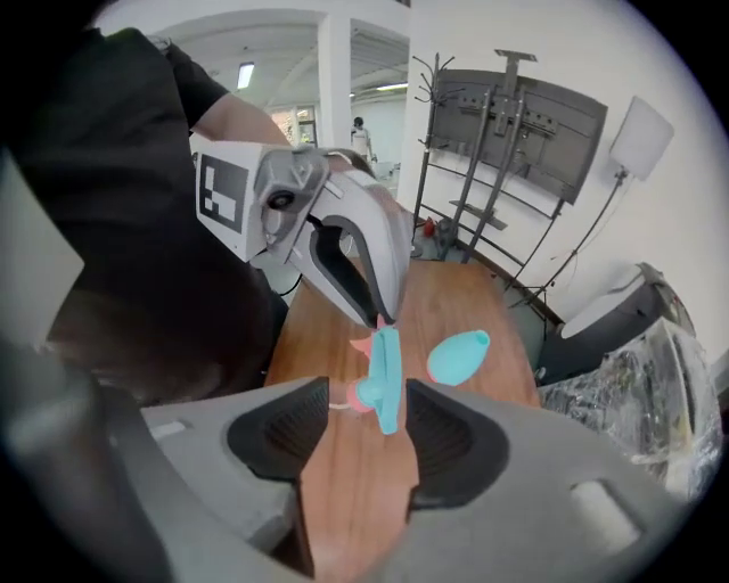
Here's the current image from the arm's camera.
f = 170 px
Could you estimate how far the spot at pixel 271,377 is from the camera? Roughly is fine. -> Estimated at 30 centimetres.
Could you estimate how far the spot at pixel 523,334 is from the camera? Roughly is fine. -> Estimated at 111 centimetres.
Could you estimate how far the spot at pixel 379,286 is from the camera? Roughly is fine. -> Estimated at 13 centimetres.
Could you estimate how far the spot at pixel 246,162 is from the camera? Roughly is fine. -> Estimated at 10 centimetres.
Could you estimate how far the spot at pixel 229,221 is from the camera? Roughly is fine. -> Estimated at 12 centimetres.
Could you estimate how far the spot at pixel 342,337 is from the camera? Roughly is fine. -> Estimated at 36 centimetres.
